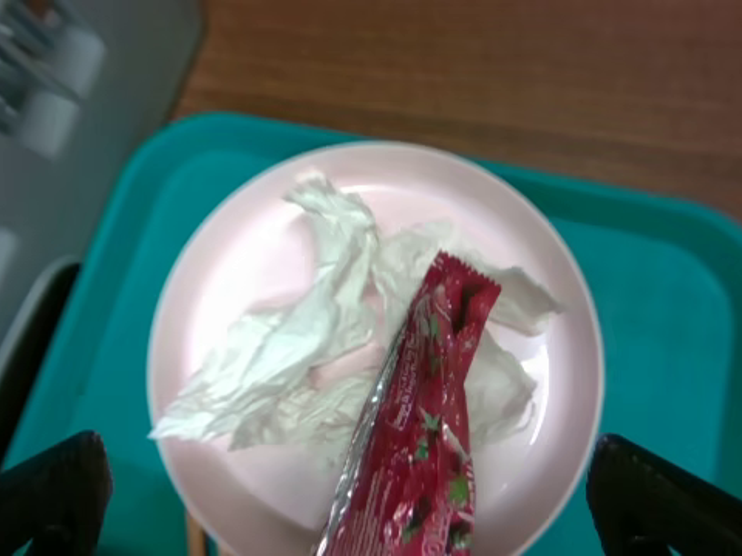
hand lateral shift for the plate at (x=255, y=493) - 0.039 m left.
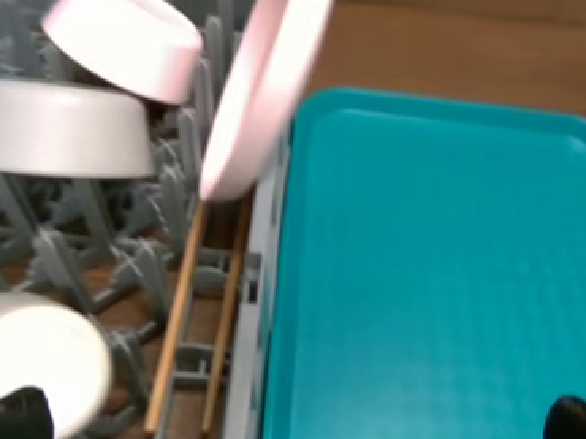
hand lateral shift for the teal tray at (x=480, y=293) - 0.131 m right.
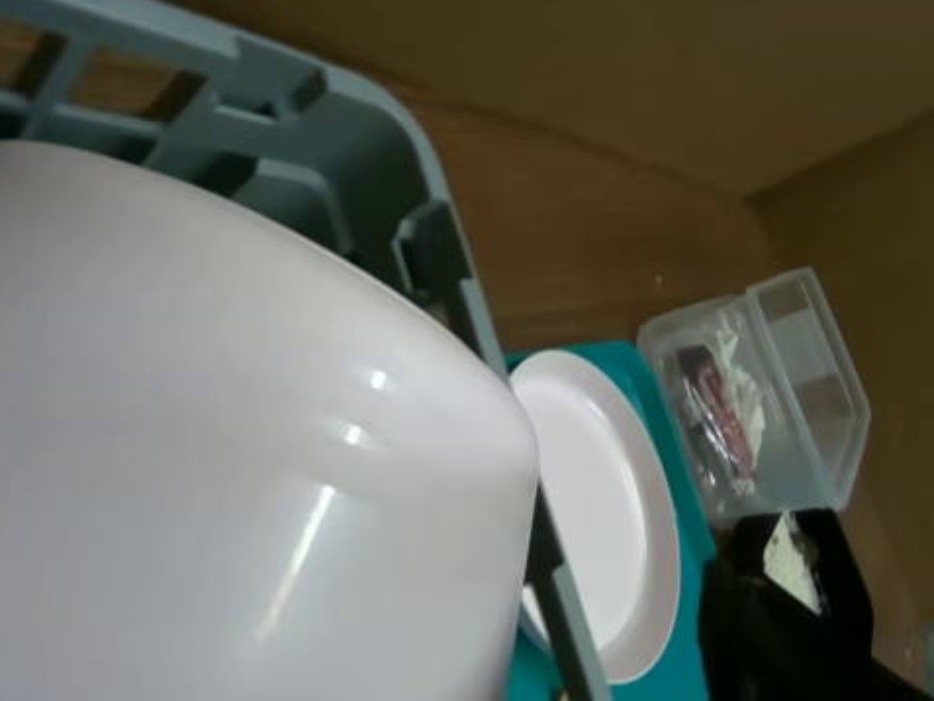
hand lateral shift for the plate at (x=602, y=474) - 0.048 m right.
